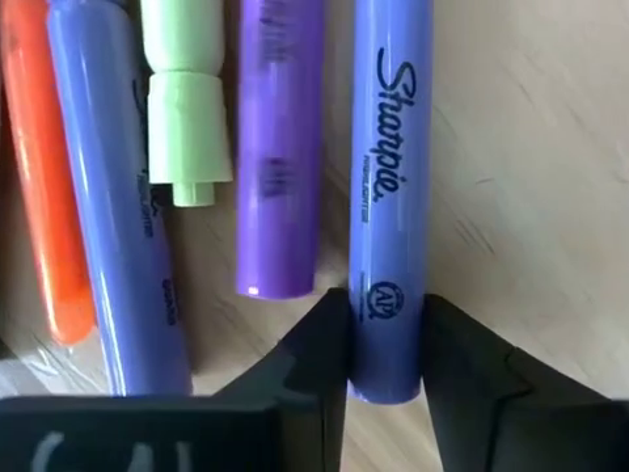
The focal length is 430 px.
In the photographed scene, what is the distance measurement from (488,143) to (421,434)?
76 mm

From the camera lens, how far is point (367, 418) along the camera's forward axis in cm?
11.0

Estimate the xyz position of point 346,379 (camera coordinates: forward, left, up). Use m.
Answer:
(0.086, -0.007, -0.029)

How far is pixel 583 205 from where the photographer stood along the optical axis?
0.312 ft

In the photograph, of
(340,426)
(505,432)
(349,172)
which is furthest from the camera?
(349,172)

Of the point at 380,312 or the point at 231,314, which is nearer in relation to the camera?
the point at 380,312

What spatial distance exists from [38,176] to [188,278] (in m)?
0.041

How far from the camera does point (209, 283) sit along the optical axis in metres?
0.112

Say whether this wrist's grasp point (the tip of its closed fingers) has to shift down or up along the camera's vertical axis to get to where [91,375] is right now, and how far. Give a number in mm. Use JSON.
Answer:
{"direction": "down", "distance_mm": 18}

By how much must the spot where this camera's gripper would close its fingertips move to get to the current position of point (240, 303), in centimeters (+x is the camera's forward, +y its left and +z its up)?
(0.4, 3.9, 0.2)

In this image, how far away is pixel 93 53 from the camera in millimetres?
95

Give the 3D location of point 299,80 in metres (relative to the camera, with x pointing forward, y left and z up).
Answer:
(0.090, 0.003, 0.033)

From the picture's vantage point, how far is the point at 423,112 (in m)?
0.087

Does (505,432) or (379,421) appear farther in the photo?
(379,421)

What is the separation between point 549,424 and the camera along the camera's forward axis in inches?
1.89

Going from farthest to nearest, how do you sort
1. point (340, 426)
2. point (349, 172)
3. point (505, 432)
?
point (349, 172), point (340, 426), point (505, 432)

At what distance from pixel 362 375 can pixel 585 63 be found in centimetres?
8.6

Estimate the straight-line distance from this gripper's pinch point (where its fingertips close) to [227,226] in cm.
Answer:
4.7

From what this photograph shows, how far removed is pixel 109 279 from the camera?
101 millimetres

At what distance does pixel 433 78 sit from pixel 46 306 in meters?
0.106

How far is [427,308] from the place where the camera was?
92mm

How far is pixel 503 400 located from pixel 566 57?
3.04 inches

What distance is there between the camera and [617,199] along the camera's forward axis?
0.094m

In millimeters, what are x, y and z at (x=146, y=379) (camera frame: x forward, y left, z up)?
(103, 39, -34)

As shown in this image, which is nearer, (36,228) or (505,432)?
(505,432)

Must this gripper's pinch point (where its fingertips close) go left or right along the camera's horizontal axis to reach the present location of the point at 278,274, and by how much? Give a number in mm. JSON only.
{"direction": "left", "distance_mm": 27}

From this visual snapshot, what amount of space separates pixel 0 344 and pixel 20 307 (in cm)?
1.2
